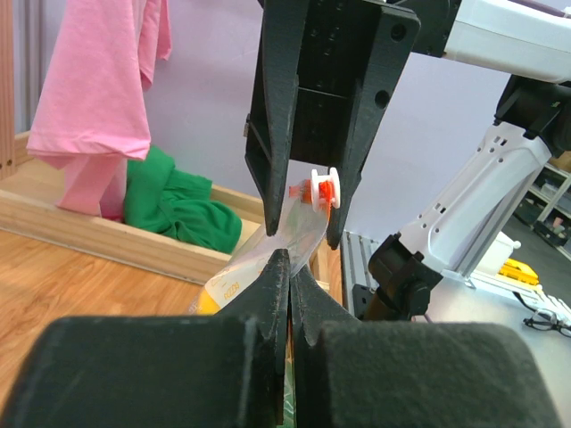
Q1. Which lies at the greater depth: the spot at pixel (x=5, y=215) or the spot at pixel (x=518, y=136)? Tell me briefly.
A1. Looks like the spot at pixel (x=5, y=215).

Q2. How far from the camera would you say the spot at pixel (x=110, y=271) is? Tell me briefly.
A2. About 0.465 meters.

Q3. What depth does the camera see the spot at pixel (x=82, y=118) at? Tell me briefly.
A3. Close to 0.335 meters.

